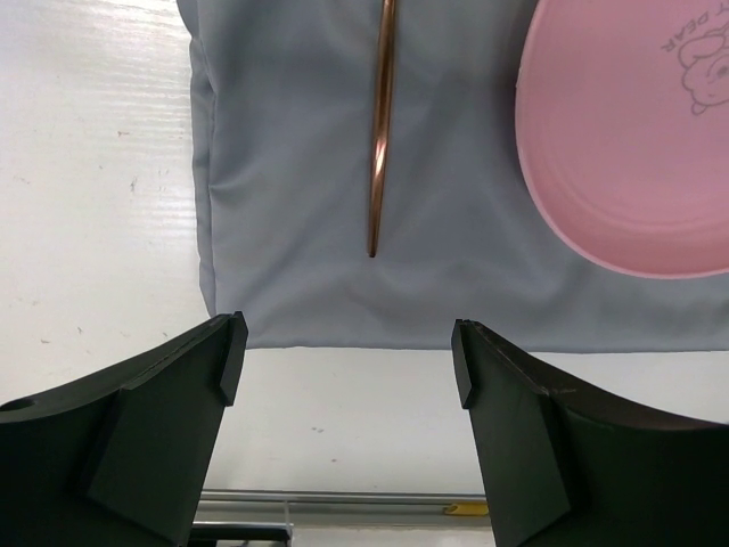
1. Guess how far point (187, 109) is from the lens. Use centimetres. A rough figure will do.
20 centimetres.
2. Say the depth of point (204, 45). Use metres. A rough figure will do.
0.19 metres.
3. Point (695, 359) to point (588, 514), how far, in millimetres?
308 millimetres.
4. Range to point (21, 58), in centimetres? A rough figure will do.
19 centimetres.
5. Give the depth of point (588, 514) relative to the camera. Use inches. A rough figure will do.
3 inches.
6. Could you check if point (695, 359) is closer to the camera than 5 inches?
No.
